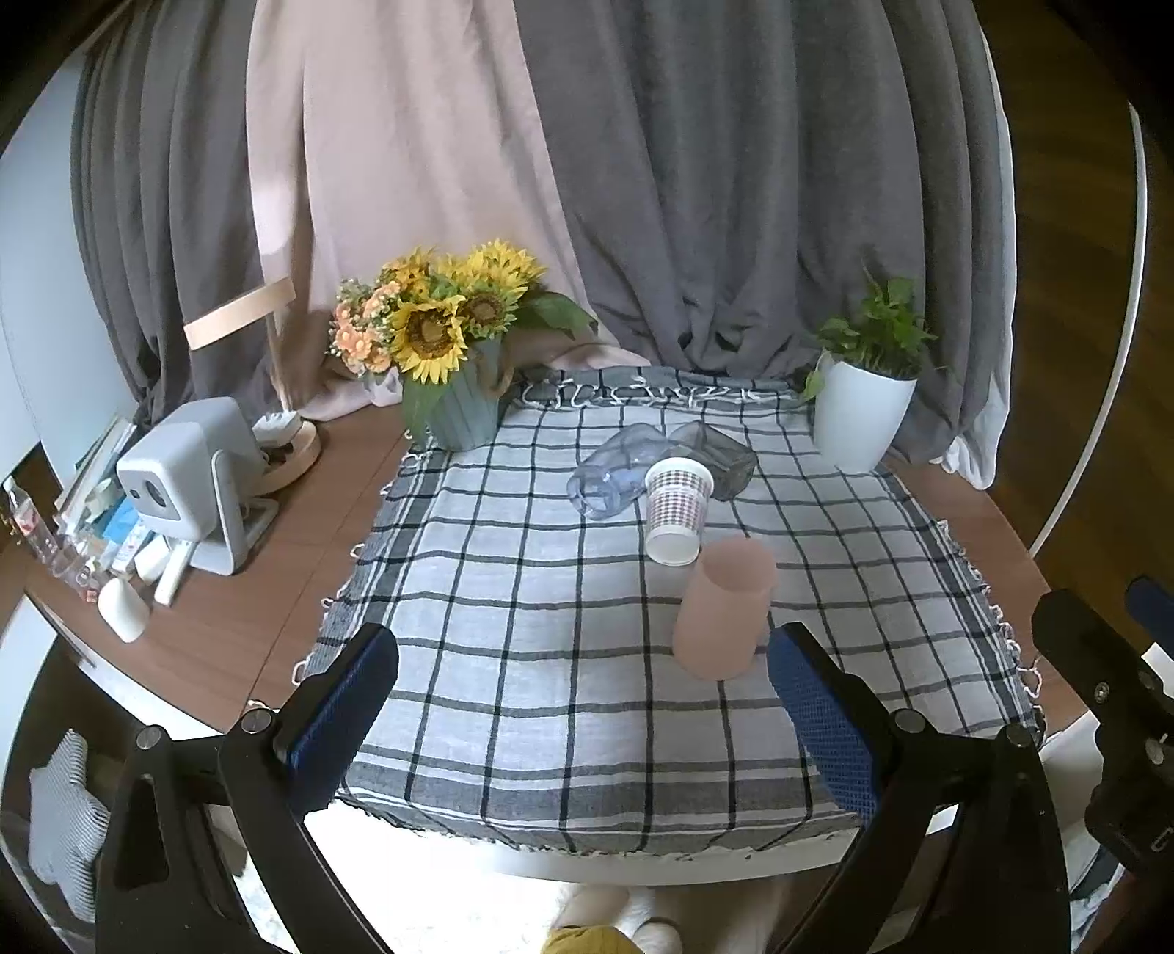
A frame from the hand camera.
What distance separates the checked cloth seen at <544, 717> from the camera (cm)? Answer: 31.6 cm.
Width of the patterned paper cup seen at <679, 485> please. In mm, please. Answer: 56 mm.
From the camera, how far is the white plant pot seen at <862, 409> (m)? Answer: 0.477 m.
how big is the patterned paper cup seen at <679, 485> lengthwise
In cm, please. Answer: 10.9 cm.
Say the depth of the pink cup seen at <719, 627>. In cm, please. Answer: 29.8 cm.
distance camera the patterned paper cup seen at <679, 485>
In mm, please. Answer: 432 mm.
